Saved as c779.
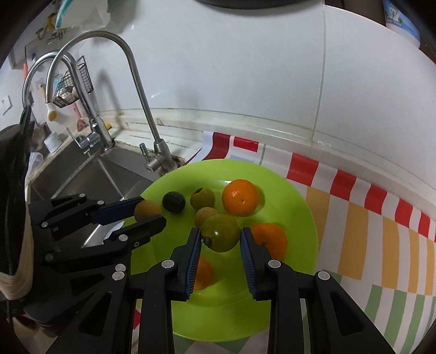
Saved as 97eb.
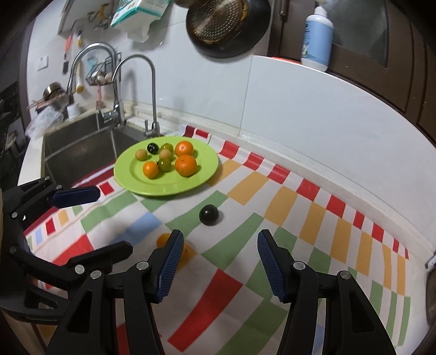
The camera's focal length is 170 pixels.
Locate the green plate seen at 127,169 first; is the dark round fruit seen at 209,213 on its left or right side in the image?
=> right
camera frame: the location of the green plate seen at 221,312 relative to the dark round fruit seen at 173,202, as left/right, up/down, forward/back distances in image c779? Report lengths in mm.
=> 55 to the right, then 92 down, then 70 back
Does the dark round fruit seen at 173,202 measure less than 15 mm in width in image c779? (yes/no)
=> no
